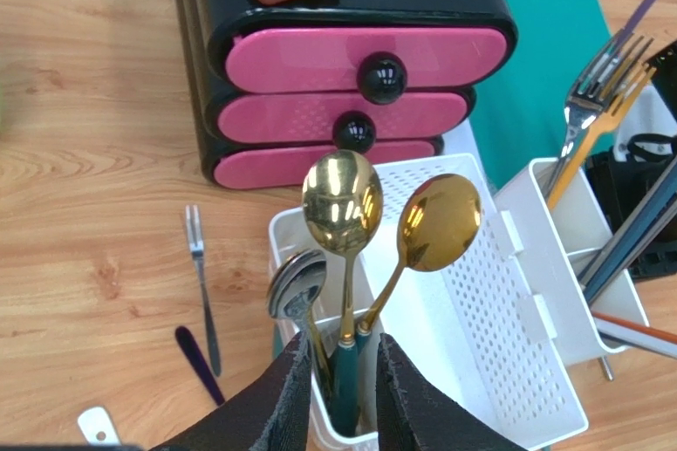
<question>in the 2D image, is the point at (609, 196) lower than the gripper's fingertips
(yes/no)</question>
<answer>No.</answer>
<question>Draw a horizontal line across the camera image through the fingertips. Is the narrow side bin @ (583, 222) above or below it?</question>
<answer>Above.</answer>
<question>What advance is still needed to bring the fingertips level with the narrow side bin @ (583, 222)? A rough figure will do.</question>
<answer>19 centimeters.</answer>
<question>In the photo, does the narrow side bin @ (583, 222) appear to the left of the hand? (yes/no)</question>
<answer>No.</answer>
